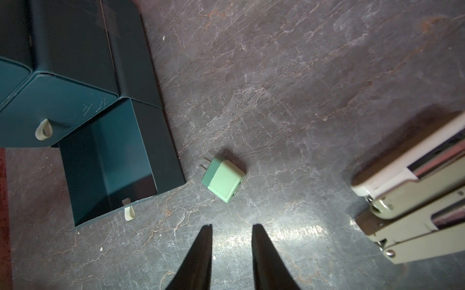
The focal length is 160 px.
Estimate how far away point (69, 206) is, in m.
0.372
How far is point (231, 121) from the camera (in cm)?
23.6
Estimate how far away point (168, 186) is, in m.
0.221
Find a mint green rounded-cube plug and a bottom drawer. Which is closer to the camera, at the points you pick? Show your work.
Mint green rounded-cube plug: pixel (223, 177), depth: about 20.7 cm
Bottom drawer: pixel (121, 162), depth: about 31.1 cm
Compare the depths: 20.7 < 31.1
Closer: mint green rounded-cube plug
